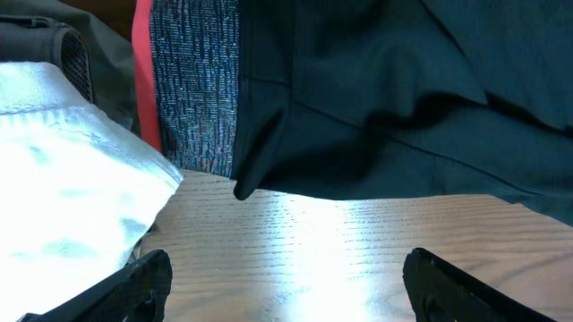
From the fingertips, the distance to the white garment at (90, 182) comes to 8 centimetres.
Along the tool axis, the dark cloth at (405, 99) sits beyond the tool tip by 11 centimetres.
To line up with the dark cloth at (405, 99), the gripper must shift right.
